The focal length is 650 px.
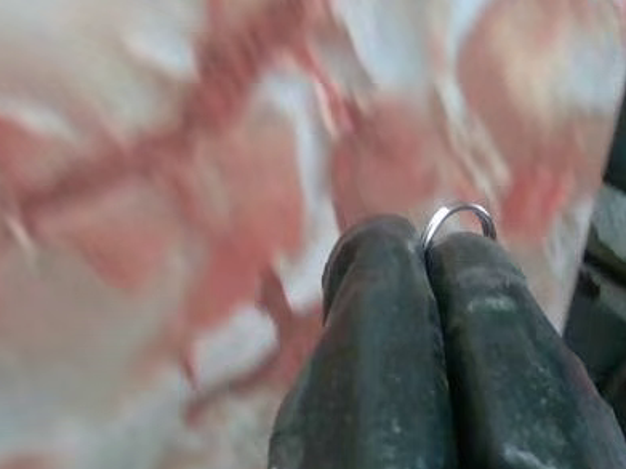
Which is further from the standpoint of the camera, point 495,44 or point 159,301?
point 495,44

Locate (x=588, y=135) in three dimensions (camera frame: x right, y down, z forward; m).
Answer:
(0.117, -0.043, 0.267)

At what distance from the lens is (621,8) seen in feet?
0.81

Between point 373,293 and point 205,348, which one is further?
point 205,348

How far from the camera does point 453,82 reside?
0.701 ft

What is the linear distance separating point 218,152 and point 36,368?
72 mm

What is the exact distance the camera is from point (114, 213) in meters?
0.17

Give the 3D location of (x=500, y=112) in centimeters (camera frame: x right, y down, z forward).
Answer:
(6.8, -4.5, 23.2)

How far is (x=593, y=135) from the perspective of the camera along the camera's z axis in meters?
0.27

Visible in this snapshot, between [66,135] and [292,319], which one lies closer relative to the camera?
[66,135]

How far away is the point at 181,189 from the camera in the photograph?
0.573ft

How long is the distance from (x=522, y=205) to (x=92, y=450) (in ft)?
0.59

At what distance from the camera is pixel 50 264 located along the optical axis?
164mm

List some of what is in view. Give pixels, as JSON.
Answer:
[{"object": "thin silver key ring", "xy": [460, 218]}]

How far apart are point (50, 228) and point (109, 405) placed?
0.06 meters

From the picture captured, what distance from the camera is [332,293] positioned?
0.274 feet

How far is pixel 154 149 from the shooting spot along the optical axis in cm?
16.6

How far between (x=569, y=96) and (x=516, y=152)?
0.03 metres
